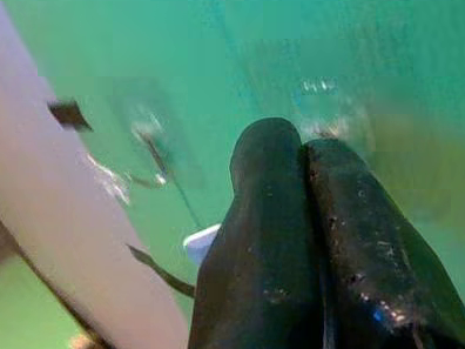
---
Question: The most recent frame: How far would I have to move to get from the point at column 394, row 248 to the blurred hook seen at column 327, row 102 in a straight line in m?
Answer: 0.059 m

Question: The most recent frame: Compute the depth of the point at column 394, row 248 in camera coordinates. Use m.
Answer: 0.064 m

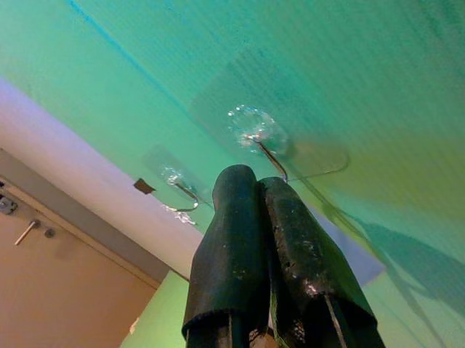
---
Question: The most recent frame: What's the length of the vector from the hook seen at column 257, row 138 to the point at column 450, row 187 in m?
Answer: 0.060 m

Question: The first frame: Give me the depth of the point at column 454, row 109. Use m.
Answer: 0.091 m

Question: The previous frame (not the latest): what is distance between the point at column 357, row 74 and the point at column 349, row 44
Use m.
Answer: 0.007 m

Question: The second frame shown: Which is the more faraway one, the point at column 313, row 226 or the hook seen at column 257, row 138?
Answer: the hook seen at column 257, row 138

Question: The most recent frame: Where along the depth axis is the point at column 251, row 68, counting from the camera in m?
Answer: 0.084 m

